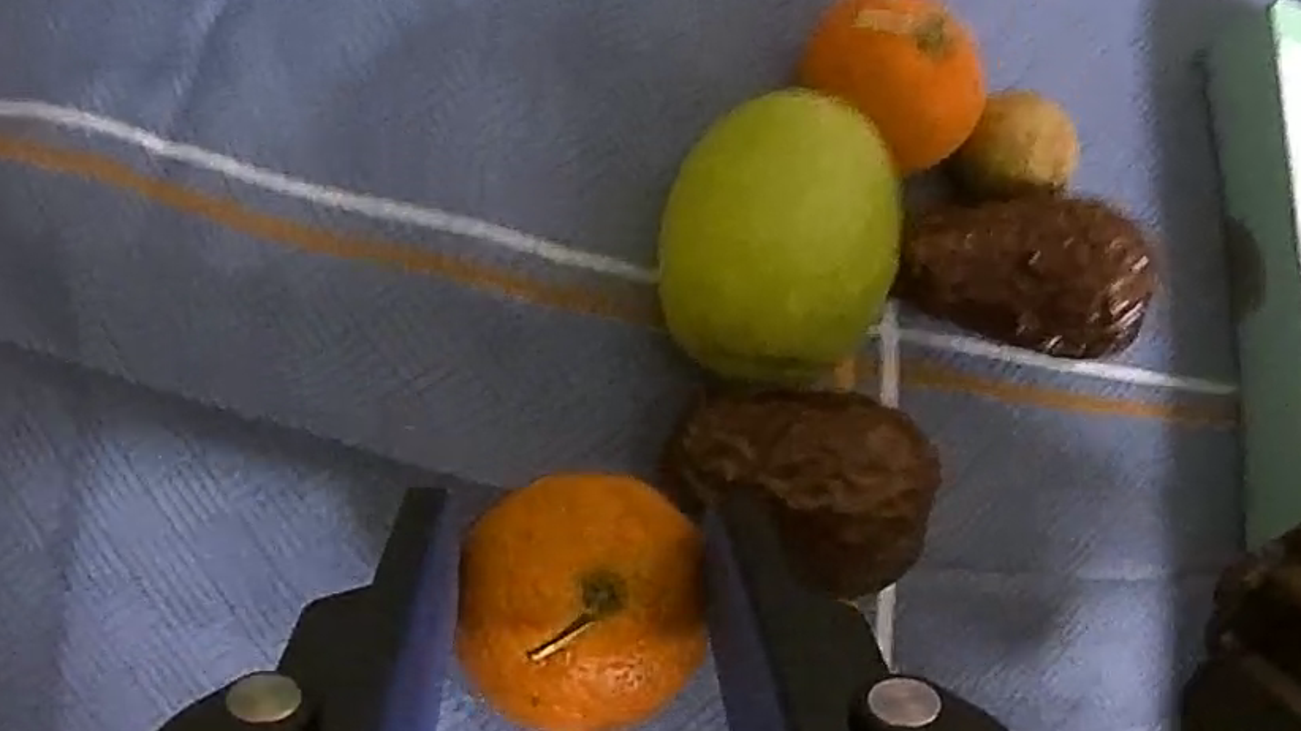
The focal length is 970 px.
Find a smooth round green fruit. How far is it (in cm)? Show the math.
Pixel: (777, 227)
Edges: (780, 92), (780, 382)
Apparent size = 382 − 92 = 290 px
Physical size ≈ 4.7 cm
Distance = focal length × physical size / apparent size = 970 × 4.7 / 290 = 15.7 cm
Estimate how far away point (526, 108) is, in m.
0.173
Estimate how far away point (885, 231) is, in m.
0.150
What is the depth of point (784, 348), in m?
0.145
